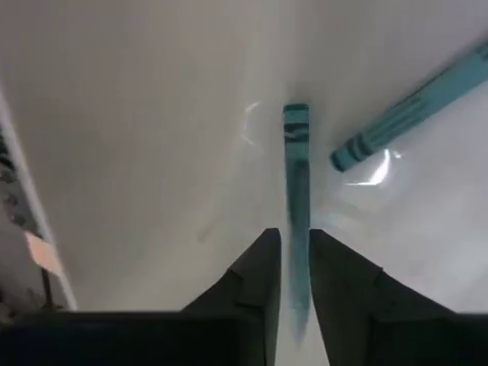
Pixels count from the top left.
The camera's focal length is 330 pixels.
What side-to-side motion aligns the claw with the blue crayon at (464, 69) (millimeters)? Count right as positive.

+46

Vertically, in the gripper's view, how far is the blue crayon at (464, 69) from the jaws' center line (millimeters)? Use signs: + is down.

-55

